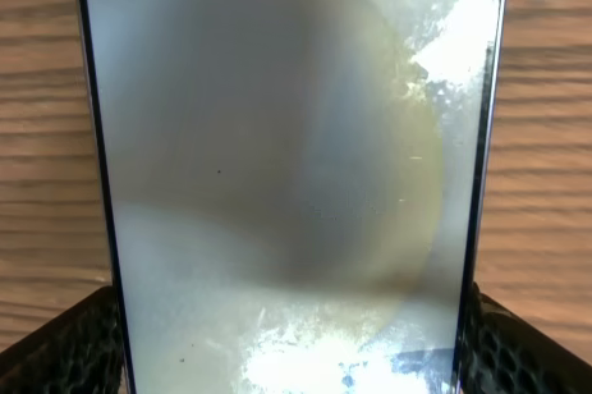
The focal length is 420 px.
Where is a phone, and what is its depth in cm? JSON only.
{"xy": [292, 49], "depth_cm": 7.5}
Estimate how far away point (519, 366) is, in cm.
7.0
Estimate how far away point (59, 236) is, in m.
0.14
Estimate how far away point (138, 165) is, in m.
0.08
